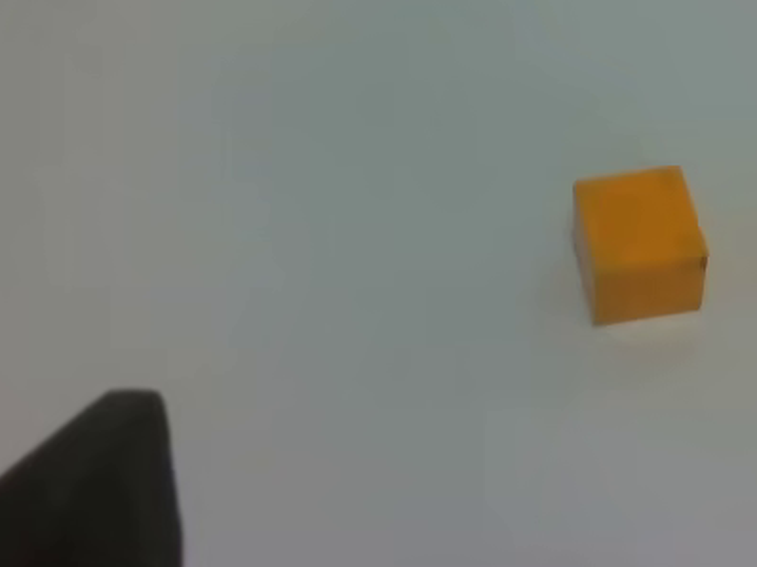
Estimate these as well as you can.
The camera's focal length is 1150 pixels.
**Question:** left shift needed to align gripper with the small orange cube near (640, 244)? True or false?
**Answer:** False.

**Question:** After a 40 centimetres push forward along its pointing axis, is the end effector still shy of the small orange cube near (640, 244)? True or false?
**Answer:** False.

